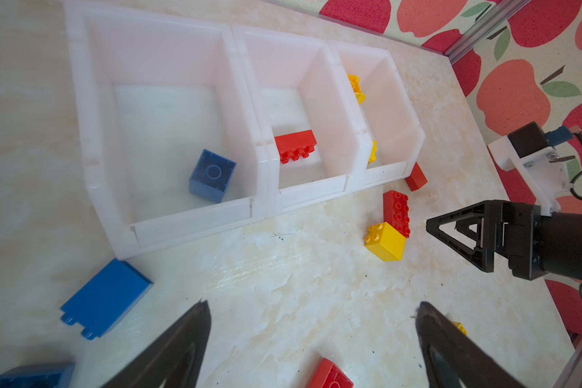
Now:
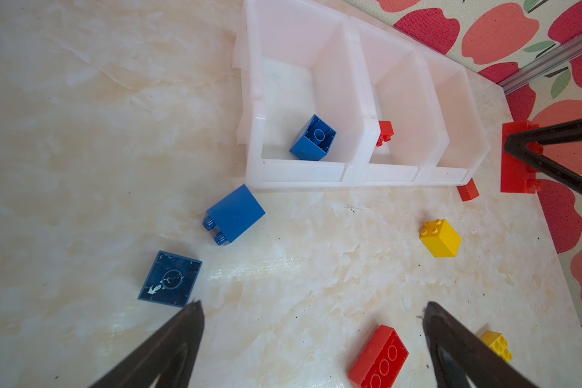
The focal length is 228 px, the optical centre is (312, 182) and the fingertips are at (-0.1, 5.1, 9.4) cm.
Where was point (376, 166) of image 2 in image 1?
[292, 189]
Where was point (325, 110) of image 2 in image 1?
[230, 134]
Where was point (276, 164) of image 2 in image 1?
[154, 224]
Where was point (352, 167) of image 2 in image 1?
[257, 200]
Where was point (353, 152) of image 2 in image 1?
[255, 185]
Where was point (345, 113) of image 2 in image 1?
[244, 140]
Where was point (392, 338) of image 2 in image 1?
[334, 373]
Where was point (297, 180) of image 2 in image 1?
[191, 232]
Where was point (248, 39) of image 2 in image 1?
[74, 86]
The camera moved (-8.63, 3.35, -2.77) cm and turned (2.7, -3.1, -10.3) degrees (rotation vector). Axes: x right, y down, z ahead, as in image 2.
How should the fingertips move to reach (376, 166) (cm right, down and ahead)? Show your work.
Same point in image 1: (292, 189)
Lens distortion: small
With the camera's turn undone = (292, 189) rotated by (-2.7, 3.1, 10.3) degrees = (302, 197)
Parallax in x = 302 - 376 = -74 px
Pixels from centre = 302 - 312 = -10 px
Depth = (focal length · move right - pixels from centre · move ahead) / parallax = (228 · (-8.63) - (-10) · (-2.77)) / (-74) = (-1967.64 - 27.7) / (-74) = -1995.34 / (-74) = 27.0 cm
Right of the camera ≈ 7.6 cm
Down from the camera ≈ -1.7 cm
From the fingertips = (right, down, depth) - fingertips = (7.6, -1.7, 27.0) - (-0.1, 5.1, 9.4) = (7.7, -6.8, 17.6) cm
If I closed now, would that point be between the fingertips? no
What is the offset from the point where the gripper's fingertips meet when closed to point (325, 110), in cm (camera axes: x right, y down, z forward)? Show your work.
Same point in image 1: (230, 134)
Lens distortion: small
With the camera's turn undone = (230, 134) rotated by (-2.7, 3.1, 10.3) degrees = (253, 133)
Parallax in x = 253 - 325 = -72 px
Pixels from centre = 253 - 312 = -59 px
Depth = (focal length · move right - pixels from centre · move ahead) / parallax = (228 · (-8.63) - (-59) · (-2.77)) / (-72) = (-1967.64 - 163.43) / (-72) = -2131.07 / (-72) = 29.6 cm
Right of the camera ≈ 1.6 cm
Down from the camera ≈ -8.8 cm
From the fingertips = (right, down, depth) - fingertips = (1.6, -8.8, 29.6) - (-0.1, 5.1, 9.4) = (1.7, -13.9, 20.2) cm
If I closed now, would that point be between the fingertips? no
